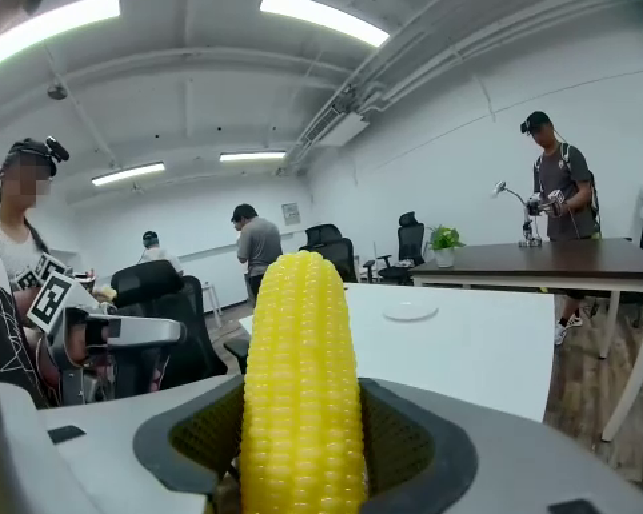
Operator: What's the straight distance from the corn cob located at (x=296, y=386) over to pixel (x=127, y=254)?
A) 35 feet B) 17 feet
Robot: B
Operator: depth of pixel (x=215, y=270)
A) 14 feet B) 6 feet C) 1 foot D) 3 feet
Robot: A
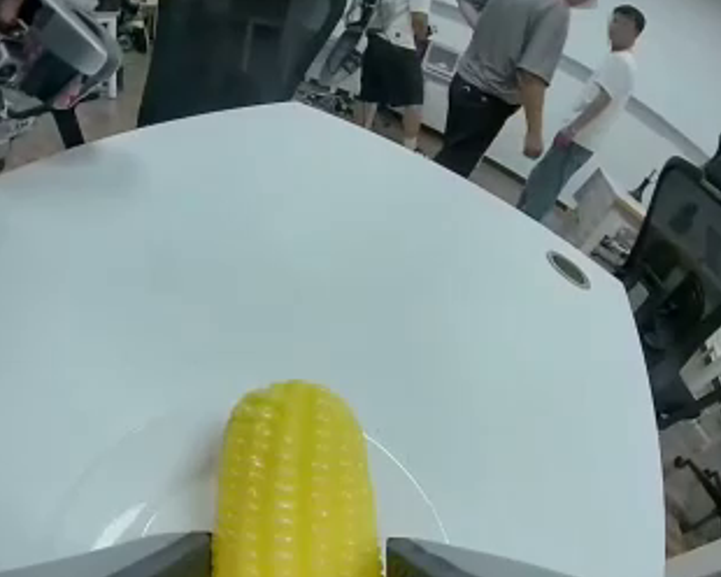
Operator: What's the straight distance from pixel (x=96, y=375) over to pixel (x=594, y=526)? No need to be exact.
Robot: 1 foot
